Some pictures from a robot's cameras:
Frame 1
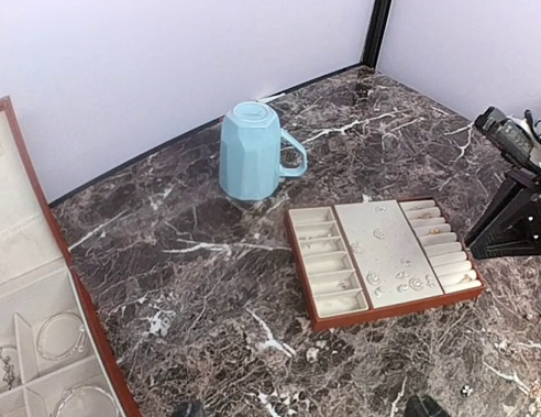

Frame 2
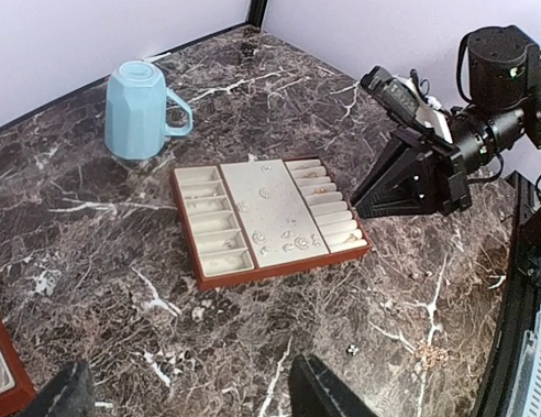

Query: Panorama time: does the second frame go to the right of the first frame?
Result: Yes.
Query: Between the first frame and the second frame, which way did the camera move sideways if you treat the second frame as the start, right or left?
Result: Left.
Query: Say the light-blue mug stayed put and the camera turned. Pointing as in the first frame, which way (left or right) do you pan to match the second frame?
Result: Right.
